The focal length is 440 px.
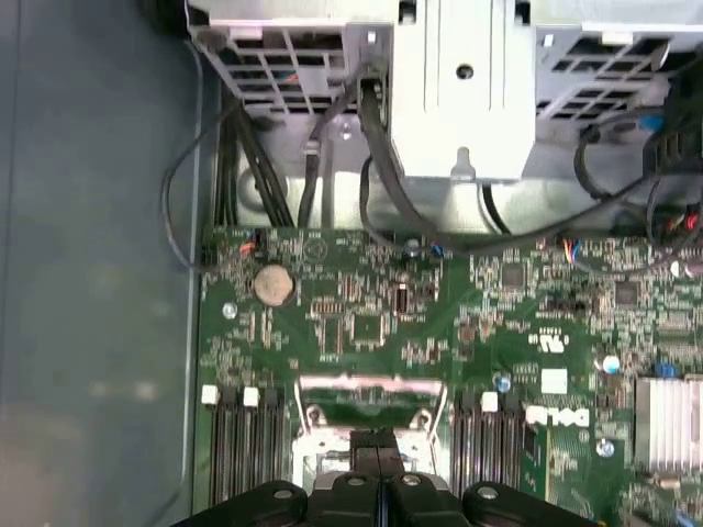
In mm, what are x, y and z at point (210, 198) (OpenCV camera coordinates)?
(-77, -39, 242)

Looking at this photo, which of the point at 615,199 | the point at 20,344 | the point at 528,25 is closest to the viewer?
the point at 20,344

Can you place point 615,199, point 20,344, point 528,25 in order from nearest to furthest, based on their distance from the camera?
point 20,344
point 528,25
point 615,199

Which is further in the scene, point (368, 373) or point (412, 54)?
point (368, 373)

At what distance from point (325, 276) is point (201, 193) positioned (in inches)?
3.14

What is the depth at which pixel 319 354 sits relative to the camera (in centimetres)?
22.6

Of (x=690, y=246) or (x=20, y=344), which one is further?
(x=690, y=246)

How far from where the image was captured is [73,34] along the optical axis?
131 mm

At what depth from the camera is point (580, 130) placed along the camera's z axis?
0.242 m

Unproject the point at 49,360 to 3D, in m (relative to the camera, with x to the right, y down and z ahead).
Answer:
(-0.086, 0.026, 0.123)

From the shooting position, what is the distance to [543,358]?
0.728 ft

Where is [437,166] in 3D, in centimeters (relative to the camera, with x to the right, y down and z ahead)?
(3.0, -3.4, 14.5)

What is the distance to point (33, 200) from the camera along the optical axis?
0.377 feet

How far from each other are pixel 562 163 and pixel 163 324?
0.221 metres

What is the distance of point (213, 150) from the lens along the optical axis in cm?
24.4

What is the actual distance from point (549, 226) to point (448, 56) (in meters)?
0.108

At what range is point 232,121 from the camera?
236mm

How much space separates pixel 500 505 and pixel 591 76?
0.566 feet

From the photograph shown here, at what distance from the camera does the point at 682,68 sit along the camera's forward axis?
0.568 ft

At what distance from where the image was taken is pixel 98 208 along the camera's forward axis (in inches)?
5.68

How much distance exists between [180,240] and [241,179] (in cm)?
5.7

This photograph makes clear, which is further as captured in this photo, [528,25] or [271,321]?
[271,321]
